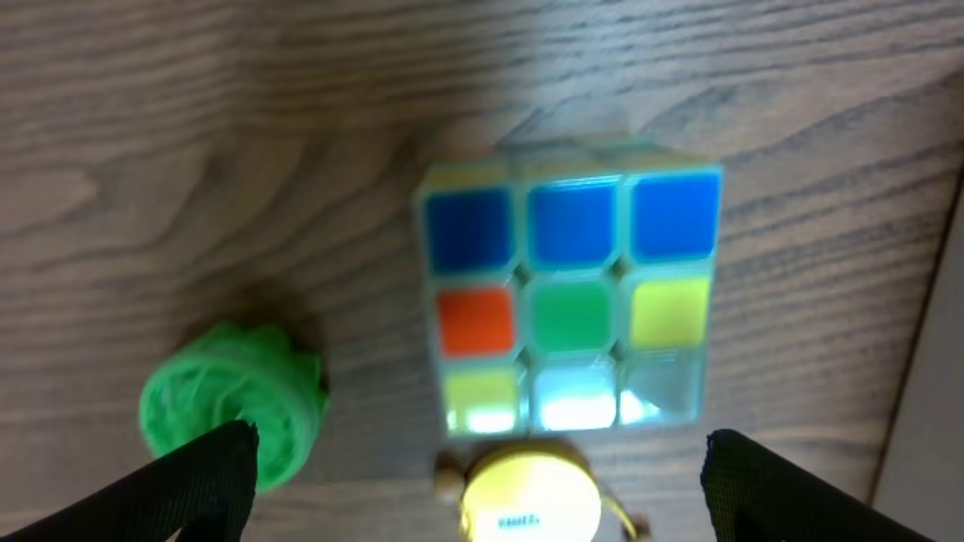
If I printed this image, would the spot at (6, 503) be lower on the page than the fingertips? Yes
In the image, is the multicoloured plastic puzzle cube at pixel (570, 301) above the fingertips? Yes
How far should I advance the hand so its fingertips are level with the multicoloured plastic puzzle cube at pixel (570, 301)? 11 mm
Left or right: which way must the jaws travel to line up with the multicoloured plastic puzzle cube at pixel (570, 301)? Right
